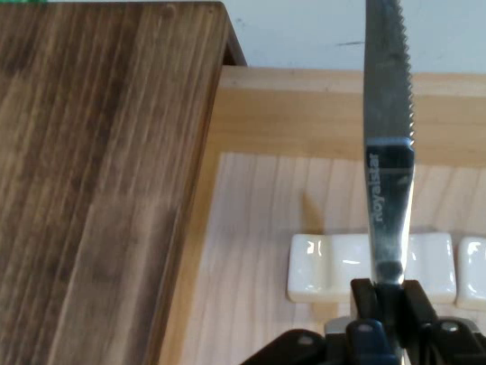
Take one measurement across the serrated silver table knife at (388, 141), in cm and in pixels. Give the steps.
Physical size ~ 1.4 cm
Endpoints: (364, 143), (412, 141)
Size in the image = sqrt((412 - 364)**2 + (143 - 141)**2) = 48 px
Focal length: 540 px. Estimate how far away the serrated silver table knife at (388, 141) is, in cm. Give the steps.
Depth = focal length * physical size / size in the image = 540 * 1.4 / 48 = 15.8 cm
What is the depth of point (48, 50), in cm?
33.2
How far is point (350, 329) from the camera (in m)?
0.139
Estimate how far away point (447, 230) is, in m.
0.368
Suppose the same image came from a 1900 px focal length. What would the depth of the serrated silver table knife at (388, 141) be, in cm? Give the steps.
Depth = focal length * physical size / size in the image = 1900 * 1.4 / 48 = 55.4 cm
